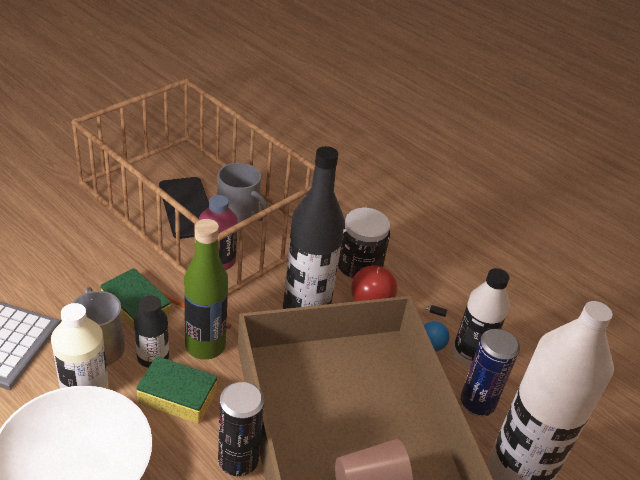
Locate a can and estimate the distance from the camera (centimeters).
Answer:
(240, 428), 91.9 centimeters

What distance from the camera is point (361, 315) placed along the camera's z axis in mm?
1162

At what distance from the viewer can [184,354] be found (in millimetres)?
1133

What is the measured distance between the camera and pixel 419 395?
3.667ft

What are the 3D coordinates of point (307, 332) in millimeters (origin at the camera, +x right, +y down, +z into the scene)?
(-19, 139, 1159)

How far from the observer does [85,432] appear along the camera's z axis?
3.307ft

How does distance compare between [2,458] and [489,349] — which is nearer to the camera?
[2,458]

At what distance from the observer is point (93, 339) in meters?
0.99

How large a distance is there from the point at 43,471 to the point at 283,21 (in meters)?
1.35

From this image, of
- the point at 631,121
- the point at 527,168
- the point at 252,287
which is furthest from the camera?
the point at 631,121

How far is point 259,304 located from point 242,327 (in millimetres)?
142

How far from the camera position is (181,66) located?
175.6 cm

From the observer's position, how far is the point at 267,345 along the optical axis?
3.794ft

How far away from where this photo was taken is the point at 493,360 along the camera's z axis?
3.357 feet

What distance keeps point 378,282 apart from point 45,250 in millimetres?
546

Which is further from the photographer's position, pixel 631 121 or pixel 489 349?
pixel 631 121

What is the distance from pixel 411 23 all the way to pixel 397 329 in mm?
1112

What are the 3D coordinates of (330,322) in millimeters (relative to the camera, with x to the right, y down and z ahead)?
(16, 123, 1156)
